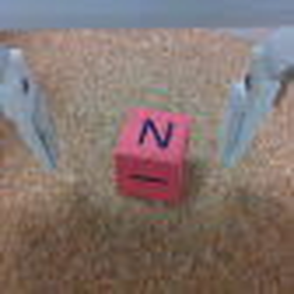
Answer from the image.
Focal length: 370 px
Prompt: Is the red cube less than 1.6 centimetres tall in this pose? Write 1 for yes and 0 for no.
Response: 0

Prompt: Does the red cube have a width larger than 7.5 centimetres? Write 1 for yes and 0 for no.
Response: 0

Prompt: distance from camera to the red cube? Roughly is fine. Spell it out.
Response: Eighteen centimetres

